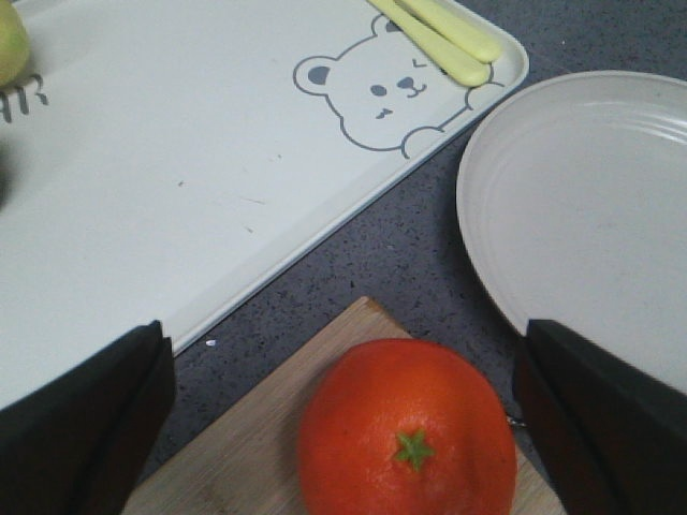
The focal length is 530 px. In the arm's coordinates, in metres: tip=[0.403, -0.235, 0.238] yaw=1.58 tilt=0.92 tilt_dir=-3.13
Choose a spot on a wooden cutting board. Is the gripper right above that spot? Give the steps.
Wooden cutting board: pixel (237, 469)
Going straight down, the gripper lands at: (334, 436)
Gap right in the image ≈ -0.034 m
Gap up in the image ≈ -0.003 m
Image right, in the arm's axes = (cos(yaw), sin(yaw)) = (cos(1.58), sin(1.58)) = (-0.009, 1.000)
Image up, in the arm's axes = (-sin(yaw), cos(yaw)) = (-1.000, -0.009)
Move = gap right × image right + gap up × image up = -0.034 × (-0.009, 1.000) + (-0.003) × (-1.000, -0.009) = (0.003, -0.034) m
New position = tip + move = (0.403, -0.235) + (0.003, -0.034) = (0.406, -0.269) m
Distance to move = √(0.003² + (-0.034)²) = 0.034 m
Lined up (within 0.02 m)? 0.034 ≥ 0.02, so no
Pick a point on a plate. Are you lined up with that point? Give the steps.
Plate: pixel (571, 190)
Going straight down, the gripper lands at: (334, 436)
Gap right in the image ≈ 0.127 m
Gap up in the image ≈ 0.144 m
Image right, in the arm's axes = (cos(yaw), sin(yaw)) = (cos(1.58), sin(1.58)) = (-0.009, 1.000)
Image up, in the arm's axes = (-sin(yaw), cos(yaw)) = (-1.000, -0.009)
Move = gap right × image right + gap up × image up = 0.127 × (-0.009, 1.000) + 0.144 × (-1.000, -0.009) = (-0.145, 0.126) m
New position = tip + move = (0.403, -0.235) + (-0.145, 0.126) = (0.258, -0.109) m
Distance to move = √((-0.145)² + 0.126²) = 0.192 m
Lined up (within 0.02 m)? 0.192 ≥ 0.02, so no
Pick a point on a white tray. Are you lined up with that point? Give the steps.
White tray: pixel (189, 142)
Going straight down, the gripper lands at: (334, 436)
Gap right in the image ≈ -0.084 m
Gap up in the image ≈ 0.170 m
Image right, in the arm's axes = (cos(yaw), sin(yaw)) = (cos(1.58), sin(1.58)) = (-0.009, 1.000)
Image up, in the arm's axes = (-sin(yaw), cos(yaw)) = (-1.000, -0.009)
Move = gap right × image right + gap up × image up = -0.084 × (-0.009, 1.000) + 0.170 × (-1.000, -0.009) = (-0.169, -0.086) m
New position = tip + move = (0.403, -0.235) + (-0.169, -0.086) = (0.234, -0.321) m
Distance to move = √((-0.169)² + (-0.086)²) = 0.190 m
Lined up (within 0.02 m)? 0.190 ≥ 0.02, so no
